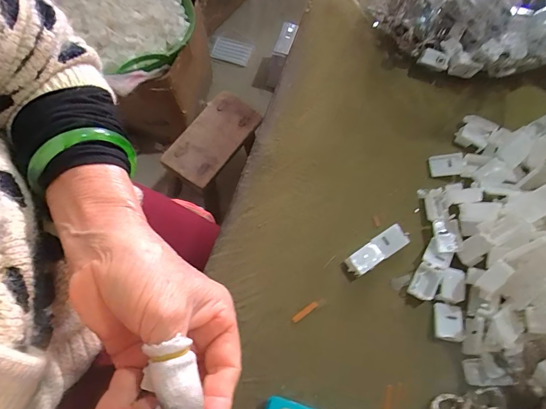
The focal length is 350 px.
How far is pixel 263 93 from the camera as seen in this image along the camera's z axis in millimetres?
1192

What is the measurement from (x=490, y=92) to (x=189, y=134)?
649mm

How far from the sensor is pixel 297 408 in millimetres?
228

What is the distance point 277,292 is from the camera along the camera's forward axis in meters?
0.27

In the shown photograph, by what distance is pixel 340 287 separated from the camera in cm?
28.0

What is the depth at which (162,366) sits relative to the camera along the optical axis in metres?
0.18

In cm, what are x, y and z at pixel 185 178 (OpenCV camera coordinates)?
(-20.4, -6.0, 82.9)

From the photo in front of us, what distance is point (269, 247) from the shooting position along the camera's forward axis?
0.935ft

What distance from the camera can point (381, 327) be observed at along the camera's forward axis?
0.27m

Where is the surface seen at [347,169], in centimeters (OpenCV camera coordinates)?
(6.9, -3.2, 32.5)

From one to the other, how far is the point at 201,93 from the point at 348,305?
96.7cm

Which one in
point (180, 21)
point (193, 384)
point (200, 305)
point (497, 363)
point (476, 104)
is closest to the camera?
point (193, 384)

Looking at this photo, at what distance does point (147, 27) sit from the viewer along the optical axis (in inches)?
32.39

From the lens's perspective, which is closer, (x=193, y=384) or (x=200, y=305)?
(x=193, y=384)

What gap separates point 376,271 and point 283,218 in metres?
0.09

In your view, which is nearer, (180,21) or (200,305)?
(200,305)

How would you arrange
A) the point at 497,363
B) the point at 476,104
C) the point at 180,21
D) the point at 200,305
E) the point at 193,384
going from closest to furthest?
1. the point at 193,384
2. the point at 200,305
3. the point at 497,363
4. the point at 476,104
5. the point at 180,21

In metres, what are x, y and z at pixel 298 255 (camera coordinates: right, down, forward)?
(0.020, 0.041, 0.284)

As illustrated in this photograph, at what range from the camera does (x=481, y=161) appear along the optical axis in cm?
31.8

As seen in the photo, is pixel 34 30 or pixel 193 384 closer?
pixel 193 384

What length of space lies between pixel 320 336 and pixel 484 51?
29.5 cm

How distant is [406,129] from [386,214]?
9.4cm

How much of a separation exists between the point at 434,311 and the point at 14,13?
0.37 meters
